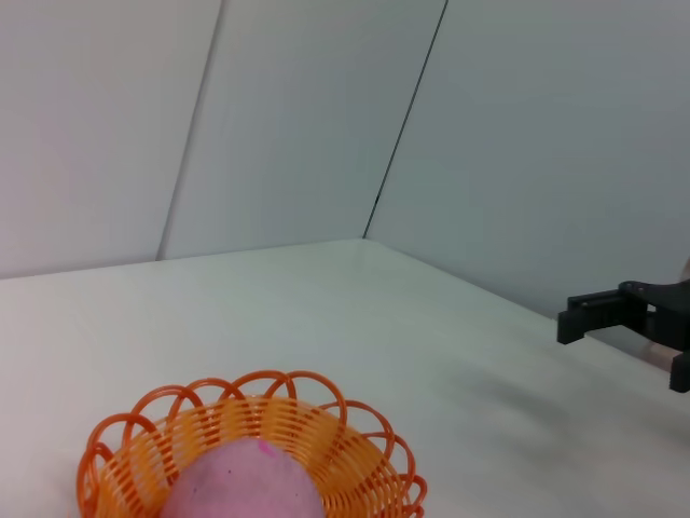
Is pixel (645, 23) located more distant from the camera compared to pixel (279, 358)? yes
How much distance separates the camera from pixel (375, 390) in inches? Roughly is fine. around 19 inches
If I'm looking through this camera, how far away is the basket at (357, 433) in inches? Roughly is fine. around 14 inches
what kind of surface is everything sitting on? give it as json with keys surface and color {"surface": "flat tabletop", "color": "white"}
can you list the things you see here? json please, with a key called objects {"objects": ["orange woven basket", "rounded pink object", "black gripper part", "white table", "pale wall panels"]}
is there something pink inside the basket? yes, there's a rounded pink object in it.
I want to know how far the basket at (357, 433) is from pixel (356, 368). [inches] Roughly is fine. around 6 inches
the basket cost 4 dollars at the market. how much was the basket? 4 dollars
